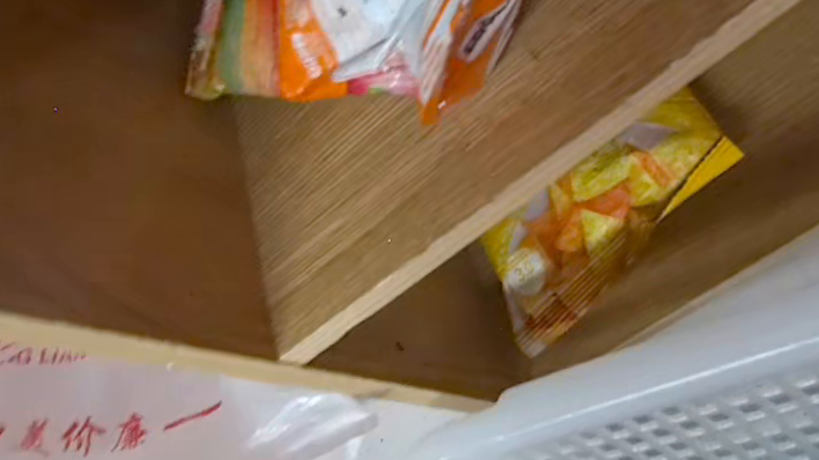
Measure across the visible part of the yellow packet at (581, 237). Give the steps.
Physical span ≈ 11.9 cm
Edge pixels: (507, 300), (717, 124)
Apparent span = √((717 - 507)² + (300 - 124)²) = 274 px
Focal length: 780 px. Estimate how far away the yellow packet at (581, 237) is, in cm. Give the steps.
Distance = focal length · physical span / apparent span = 780 · 11.9 / 274 = 33.9 cm
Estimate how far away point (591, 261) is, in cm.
34.1
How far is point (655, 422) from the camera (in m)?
0.258
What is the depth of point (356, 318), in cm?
24.1
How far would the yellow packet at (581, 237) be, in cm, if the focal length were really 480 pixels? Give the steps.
Distance = focal length · physical span / apparent span = 480 · 11.9 / 274 = 20.8 cm
